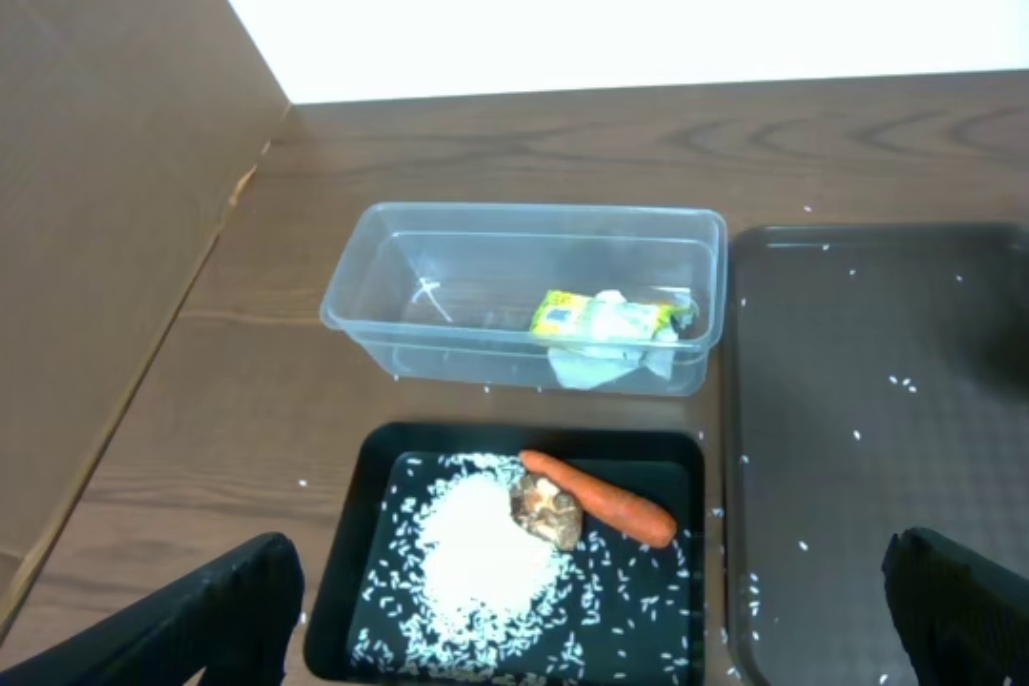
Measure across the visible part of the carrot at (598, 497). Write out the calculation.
Physical size ≈ 13.0 cm
Opposite edges: (523, 460), (673, 535)
Apparent size = √((673 - 523)² + (535 - 460)²) = 168 px
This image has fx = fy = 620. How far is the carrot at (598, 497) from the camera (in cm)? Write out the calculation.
Distance from the camera = focal length × physical size / apparent size = 620 × 13.0 / 168 = 48.0 cm
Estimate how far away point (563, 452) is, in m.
0.509
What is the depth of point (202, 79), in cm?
68.0
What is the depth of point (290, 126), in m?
0.800
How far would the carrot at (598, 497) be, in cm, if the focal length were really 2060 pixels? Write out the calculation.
Distance from the camera = focal length × physical size / apparent size = 2060 × 13.0 / 168 = 159.4 cm
